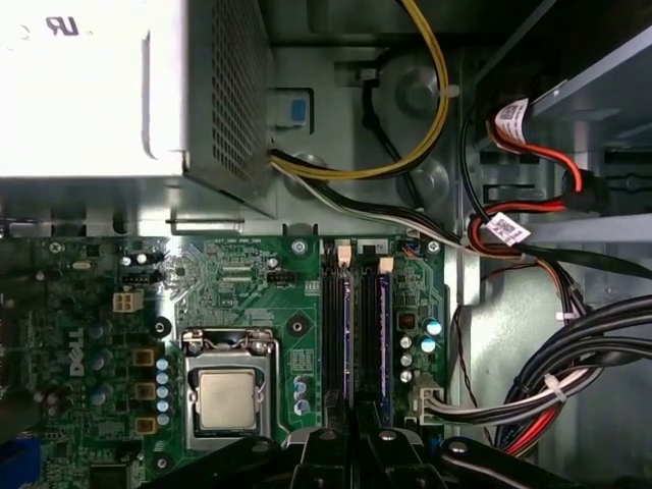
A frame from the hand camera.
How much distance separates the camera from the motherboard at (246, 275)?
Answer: That's 21.9 centimetres.
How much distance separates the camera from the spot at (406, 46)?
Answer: That's 22.4 centimetres.
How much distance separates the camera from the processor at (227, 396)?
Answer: That's 21.3 centimetres.
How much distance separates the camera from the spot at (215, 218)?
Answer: That's 22.1 centimetres.
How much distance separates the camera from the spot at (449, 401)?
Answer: That's 22.6 centimetres.
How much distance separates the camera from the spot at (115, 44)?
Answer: That's 7.7 centimetres.
